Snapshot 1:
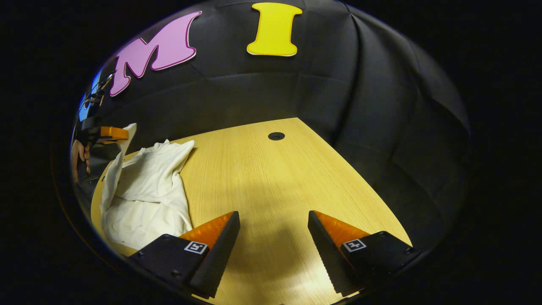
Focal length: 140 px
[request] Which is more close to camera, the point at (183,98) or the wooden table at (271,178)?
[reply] the wooden table at (271,178)
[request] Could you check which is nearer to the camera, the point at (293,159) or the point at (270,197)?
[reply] the point at (270,197)
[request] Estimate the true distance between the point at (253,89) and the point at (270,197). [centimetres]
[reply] roughly 39.4 cm
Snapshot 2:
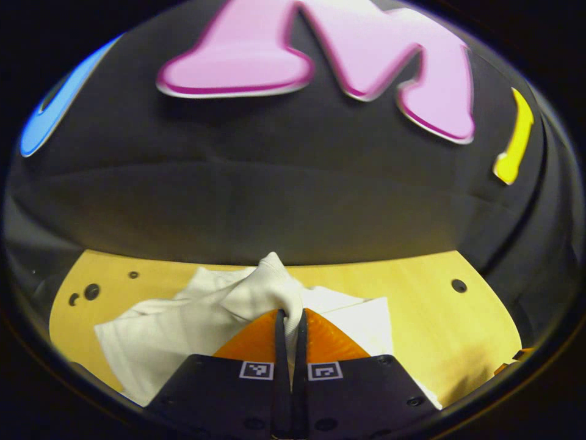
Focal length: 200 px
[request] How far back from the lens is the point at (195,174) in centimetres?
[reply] roughly 17.2 cm
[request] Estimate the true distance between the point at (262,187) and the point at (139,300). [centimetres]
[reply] roughly 31.3 cm
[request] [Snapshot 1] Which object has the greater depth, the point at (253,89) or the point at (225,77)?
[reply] the point at (253,89)
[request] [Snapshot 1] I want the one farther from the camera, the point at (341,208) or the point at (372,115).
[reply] the point at (372,115)
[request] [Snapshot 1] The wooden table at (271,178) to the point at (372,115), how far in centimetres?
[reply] roughly 49.2 cm
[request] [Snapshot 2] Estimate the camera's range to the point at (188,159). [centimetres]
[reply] roughly 15.8 cm
